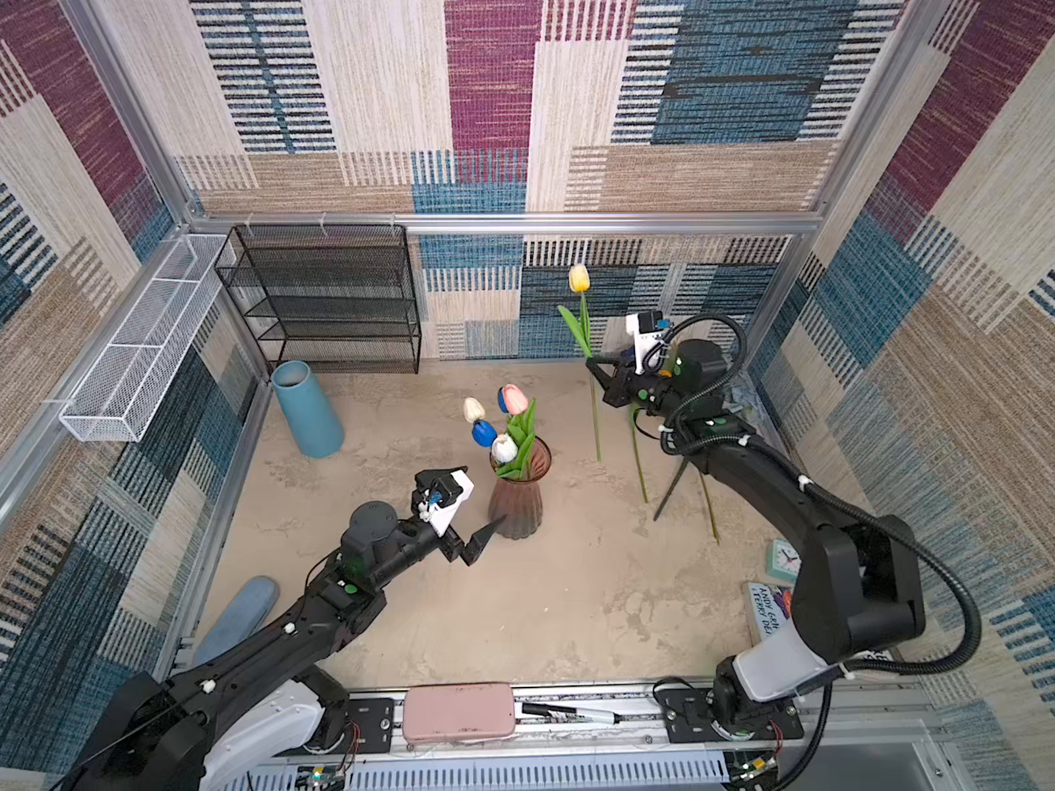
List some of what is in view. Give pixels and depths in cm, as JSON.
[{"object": "black wire shelf rack", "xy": [343, 298], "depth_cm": 113.2}]
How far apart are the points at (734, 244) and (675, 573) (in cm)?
68.8
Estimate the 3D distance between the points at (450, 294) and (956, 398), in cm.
89.5
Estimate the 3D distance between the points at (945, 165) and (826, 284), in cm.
28.1
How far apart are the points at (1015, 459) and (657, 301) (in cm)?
68.7
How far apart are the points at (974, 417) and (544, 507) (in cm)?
64.9
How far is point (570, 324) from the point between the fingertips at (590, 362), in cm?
8.0
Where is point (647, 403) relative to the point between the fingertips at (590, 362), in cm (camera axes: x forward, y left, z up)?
-9.9, -6.5, -7.2
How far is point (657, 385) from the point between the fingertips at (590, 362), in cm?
14.2
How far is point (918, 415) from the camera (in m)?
0.77
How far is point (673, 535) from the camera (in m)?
0.96
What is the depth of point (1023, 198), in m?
0.62
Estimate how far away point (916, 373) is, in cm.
77.7
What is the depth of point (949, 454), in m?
0.72
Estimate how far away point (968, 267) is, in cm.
68.6
